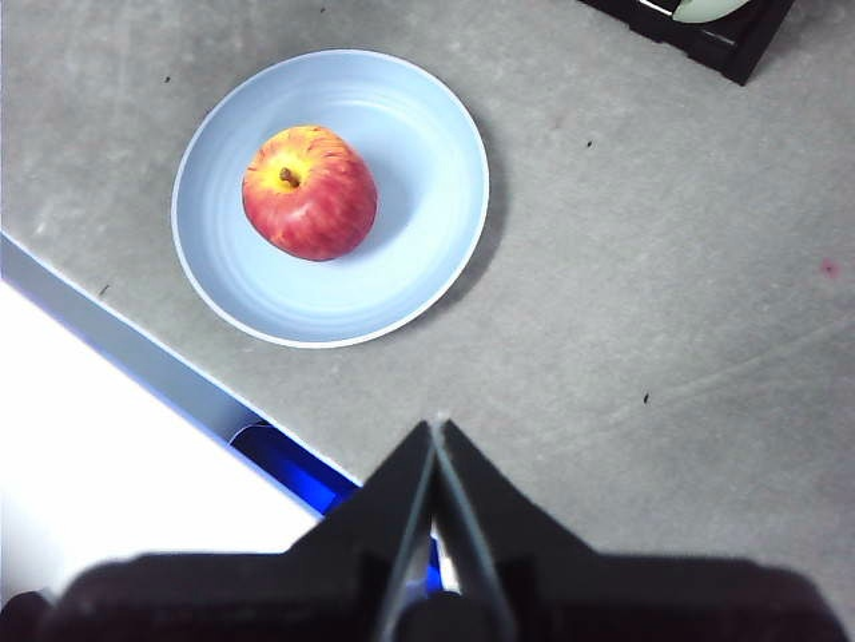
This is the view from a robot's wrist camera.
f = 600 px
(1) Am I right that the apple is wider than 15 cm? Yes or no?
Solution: no
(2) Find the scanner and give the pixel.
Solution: not in this picture
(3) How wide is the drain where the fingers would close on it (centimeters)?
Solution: not found
